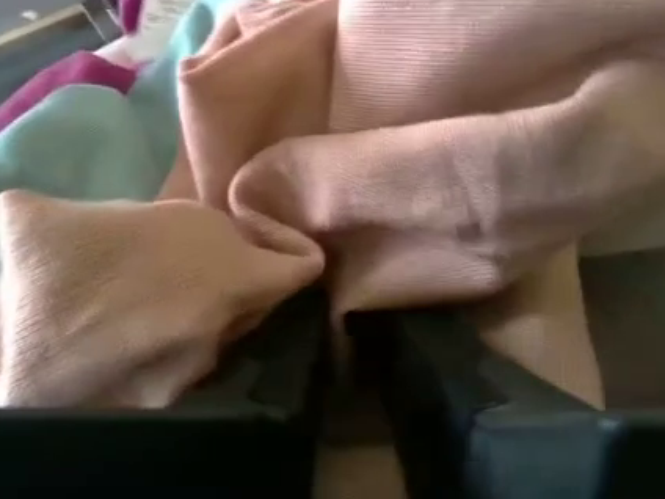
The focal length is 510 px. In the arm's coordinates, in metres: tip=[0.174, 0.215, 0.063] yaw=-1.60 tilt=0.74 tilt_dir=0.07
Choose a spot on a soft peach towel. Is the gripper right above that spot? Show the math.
Soft peach towel: at (461, 170)
Where the gripper would land: (354, 309)
Gap right in the picture: about 0.017 m
Gap up in the picture: about 0.012 m
Picture right, in the arm's axes = (cos(yaw), sin(yaw)) = (cos(-1.60), sin(-1.60)) = (-0.029, -1.000)
Picture up, in the arm's axes = (-sin(yaw), cos(yaw)) = (1.000, -0.029)
Move = gap right * picture right + gap up * picture up = 0.017 * (-0.029, -1.000) + 0.012 * (1.000, -0.029) = (0.012, -0.017) m
New position = tip + move = (0.174, 0.215) + (0.012, -0.017) = (0.186, 0.198) m
Length of the move = sqrt(0.012^2 + (-0.017)^2) = 0.021 m
Lined up (within 0.02 m)? 0.021 >= 0.02, so no
